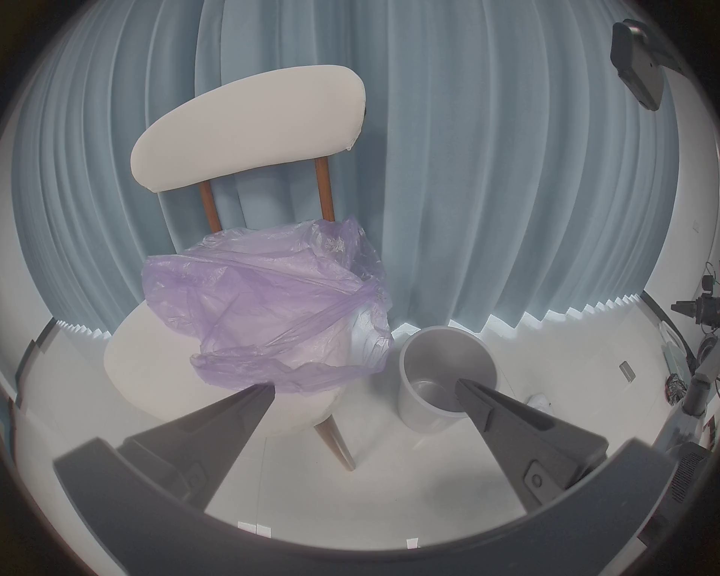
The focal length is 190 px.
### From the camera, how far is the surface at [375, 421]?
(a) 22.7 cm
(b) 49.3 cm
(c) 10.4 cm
b

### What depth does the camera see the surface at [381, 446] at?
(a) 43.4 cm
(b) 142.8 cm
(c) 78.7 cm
a

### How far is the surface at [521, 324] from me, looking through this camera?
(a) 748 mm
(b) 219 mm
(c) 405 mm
a

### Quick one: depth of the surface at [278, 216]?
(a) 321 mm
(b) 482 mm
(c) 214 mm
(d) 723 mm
b

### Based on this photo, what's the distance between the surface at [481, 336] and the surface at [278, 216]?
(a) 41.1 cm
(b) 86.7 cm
b

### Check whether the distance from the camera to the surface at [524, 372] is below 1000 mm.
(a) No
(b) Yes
b

